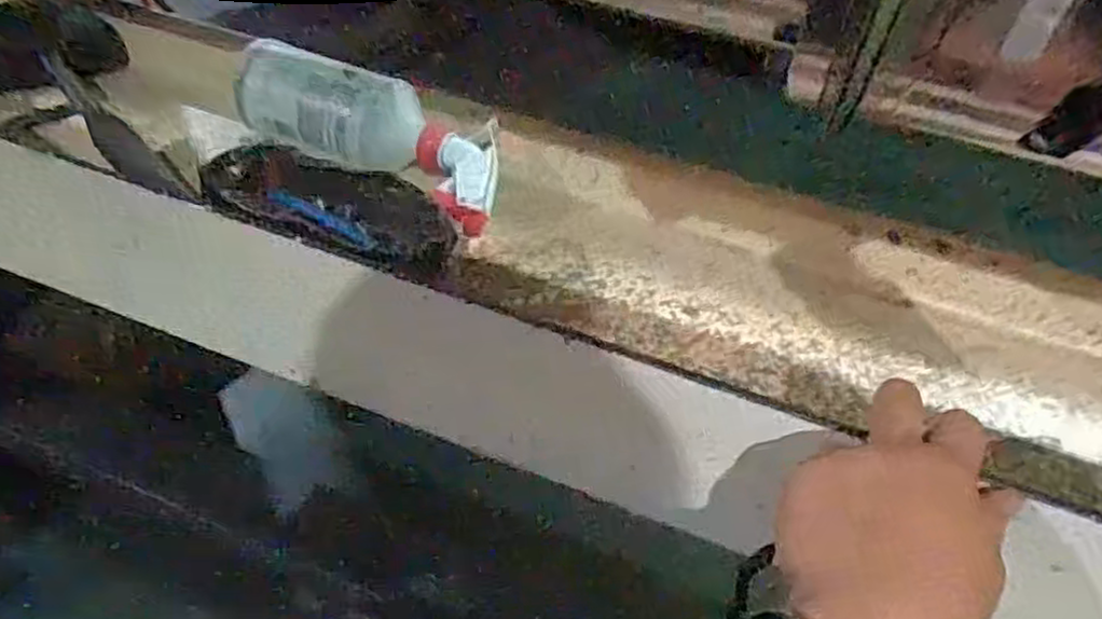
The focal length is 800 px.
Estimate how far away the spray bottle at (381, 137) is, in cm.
56.4
